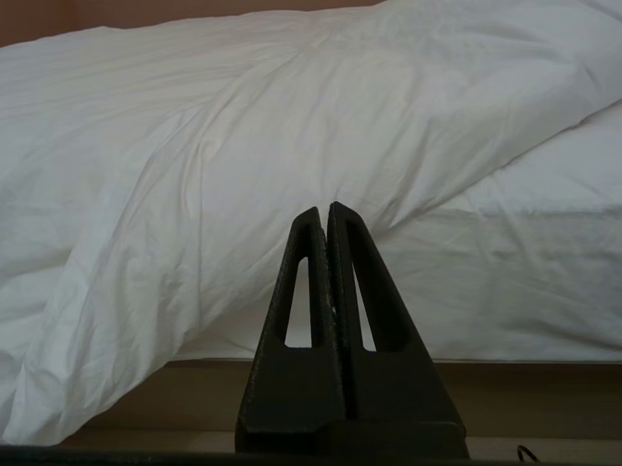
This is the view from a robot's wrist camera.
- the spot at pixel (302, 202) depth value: 16.9 inches
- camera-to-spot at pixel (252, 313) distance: 21.2 inches
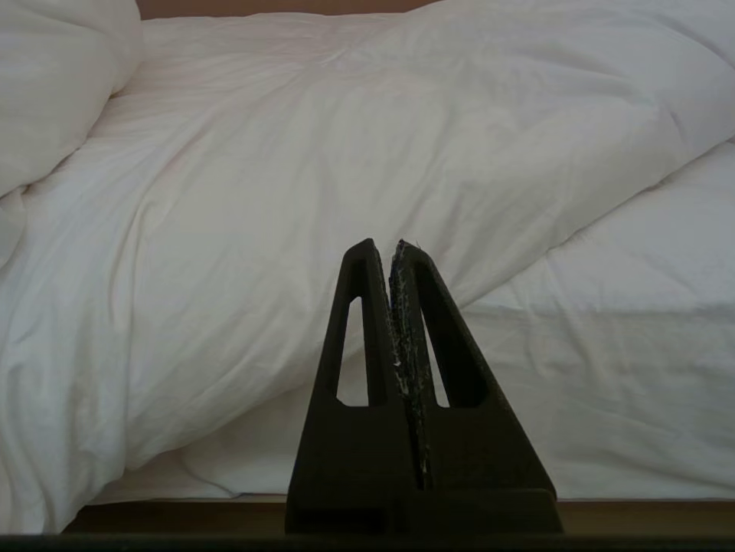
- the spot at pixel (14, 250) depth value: 14.9 inches
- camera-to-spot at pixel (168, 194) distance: 15.2 inches
